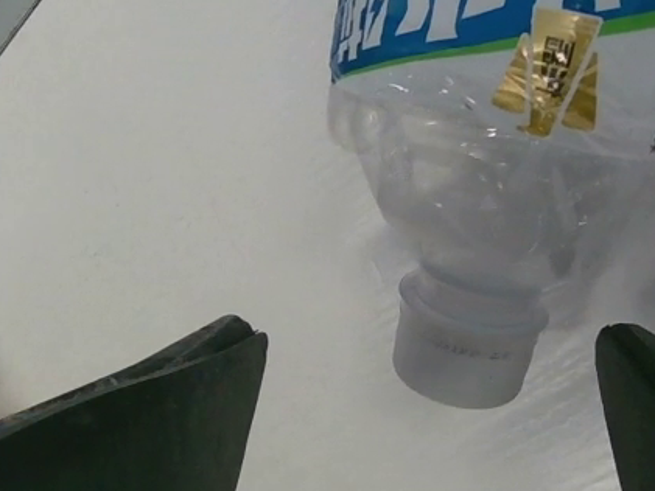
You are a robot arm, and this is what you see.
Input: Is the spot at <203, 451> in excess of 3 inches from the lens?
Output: Yes
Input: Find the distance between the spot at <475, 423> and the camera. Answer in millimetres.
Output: About 182 millimetres
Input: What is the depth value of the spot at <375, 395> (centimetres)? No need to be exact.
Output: About 20 centimetres
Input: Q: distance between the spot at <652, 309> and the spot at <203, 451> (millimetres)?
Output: About 106 millimetres
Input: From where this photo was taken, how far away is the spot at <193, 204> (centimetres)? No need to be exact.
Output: About 22 centimetres
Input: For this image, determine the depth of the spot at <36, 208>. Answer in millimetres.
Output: About 257 millimetres
